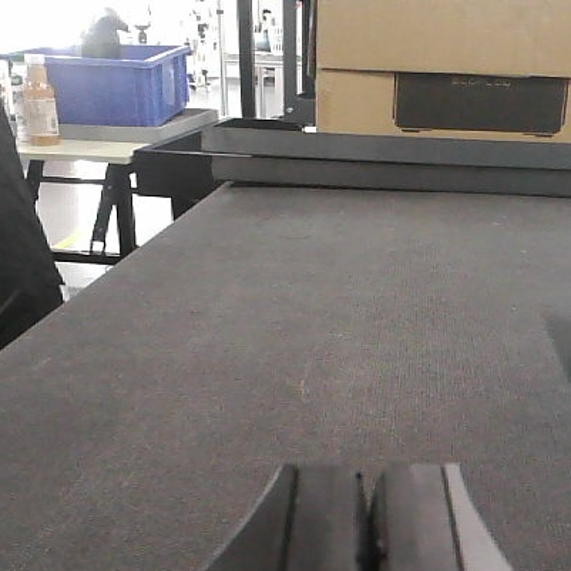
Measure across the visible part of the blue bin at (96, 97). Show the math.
Physical size ≈ 13.9 cm
Opposite edges: (96, 59), (96, 124)
Apparent size = 124 − 59 = 65 px
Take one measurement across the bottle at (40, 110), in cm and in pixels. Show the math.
Physical size ≈ 18.1 cm
Opposite edges: (34, 55), (44, 144)
Apparent size = √((44 − 34)² + (144 − 55)²) = 90 px
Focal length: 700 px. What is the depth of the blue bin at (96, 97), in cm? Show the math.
Distance from the camera = focal length × physical size ÷ apparent size = 700 × 13.9 ÷ 65 = 149.7 cm
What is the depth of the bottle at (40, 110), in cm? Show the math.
Distance from the camera = focal length × physical size ÷ apparent size = 700 × 18.1 ÷ 90 = 140.8 cm
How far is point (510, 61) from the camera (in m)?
0.986
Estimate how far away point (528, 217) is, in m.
0.909
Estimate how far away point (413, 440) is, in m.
0.412
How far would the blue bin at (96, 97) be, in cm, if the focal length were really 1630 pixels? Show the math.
Distance from the camera = focal length × physical size ÷ apparent size = 1630 × 13.9 ÷ 65 = 348.6 cm
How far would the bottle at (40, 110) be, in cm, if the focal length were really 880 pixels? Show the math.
Distance from the camera = focal length × physical size ÷ apparent size = 880 × 18.1 ÷ 90 = 177.0 cm
